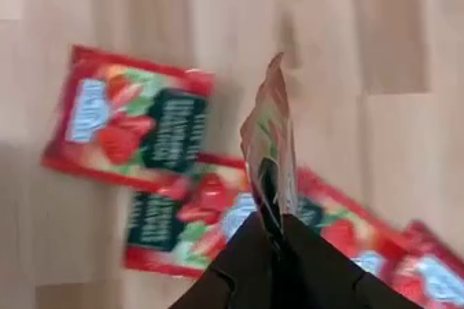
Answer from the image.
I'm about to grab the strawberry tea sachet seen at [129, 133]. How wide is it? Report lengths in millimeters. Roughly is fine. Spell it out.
Seventy-three millimetres.
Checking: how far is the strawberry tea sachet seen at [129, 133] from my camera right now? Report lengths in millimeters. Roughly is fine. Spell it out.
Two hundred twenty-five millimetres.
